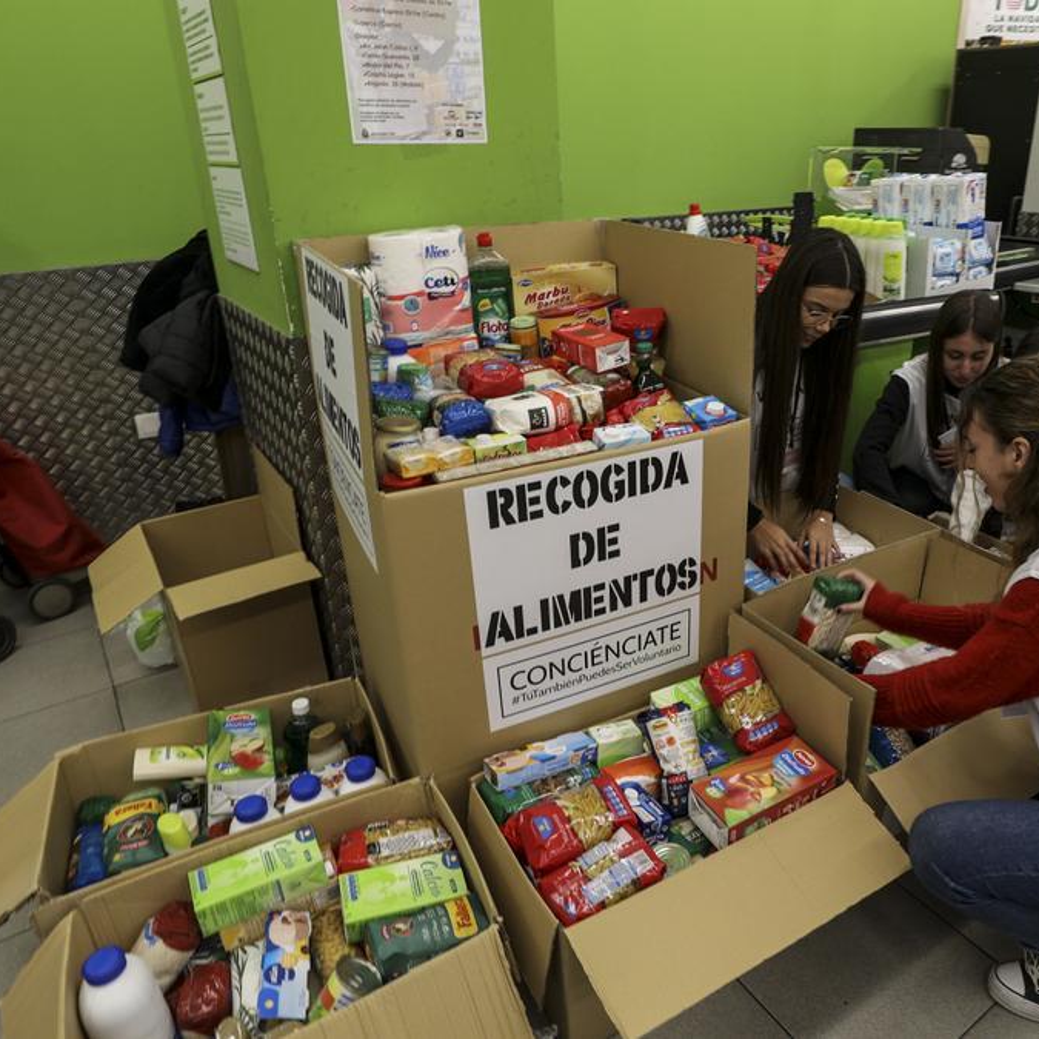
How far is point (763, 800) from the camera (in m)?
1.71
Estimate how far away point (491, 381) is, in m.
1.76
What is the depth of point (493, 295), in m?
2.04
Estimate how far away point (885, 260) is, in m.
3.15
